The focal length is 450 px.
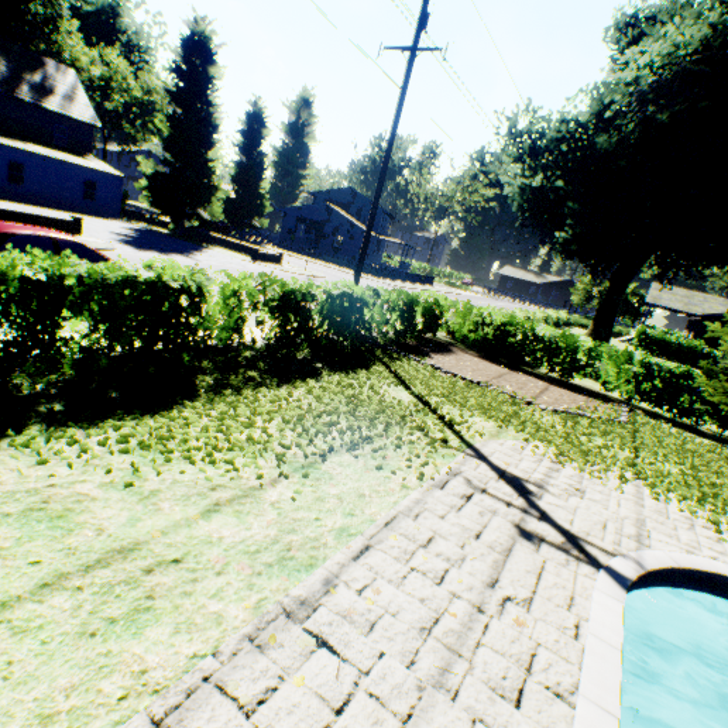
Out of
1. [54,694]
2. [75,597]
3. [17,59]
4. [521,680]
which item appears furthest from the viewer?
[17,59]

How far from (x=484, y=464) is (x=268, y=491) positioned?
4.02 metres

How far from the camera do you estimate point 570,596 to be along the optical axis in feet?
16.2

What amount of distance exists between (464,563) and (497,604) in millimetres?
573

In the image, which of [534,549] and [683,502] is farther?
[683,502]

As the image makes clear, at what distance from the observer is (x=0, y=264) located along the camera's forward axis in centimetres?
548

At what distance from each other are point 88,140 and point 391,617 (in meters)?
46.8

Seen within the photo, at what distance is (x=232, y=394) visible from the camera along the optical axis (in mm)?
7824

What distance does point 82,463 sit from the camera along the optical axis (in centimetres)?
497

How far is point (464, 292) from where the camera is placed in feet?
216

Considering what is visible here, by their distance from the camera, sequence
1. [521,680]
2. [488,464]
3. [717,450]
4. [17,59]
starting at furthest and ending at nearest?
[17,59] > [717,450] > [488,464] > [521,680]

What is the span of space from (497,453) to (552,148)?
25.7 m

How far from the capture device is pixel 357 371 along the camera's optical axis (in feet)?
37.1

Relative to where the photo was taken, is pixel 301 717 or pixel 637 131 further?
pixel 637 131

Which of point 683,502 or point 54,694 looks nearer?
point 54,694

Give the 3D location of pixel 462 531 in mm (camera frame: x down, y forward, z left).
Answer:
(2083, 5619, -1217)

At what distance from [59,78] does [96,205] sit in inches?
487

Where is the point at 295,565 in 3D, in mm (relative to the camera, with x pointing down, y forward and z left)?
(1936, 4316, 659)

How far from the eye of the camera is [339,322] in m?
12.5

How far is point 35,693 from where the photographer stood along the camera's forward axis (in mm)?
2702

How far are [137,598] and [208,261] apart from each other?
2362 cm

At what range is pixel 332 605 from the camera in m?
3.95

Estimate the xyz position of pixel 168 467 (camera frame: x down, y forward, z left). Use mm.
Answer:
(1234, 5310, 2320)
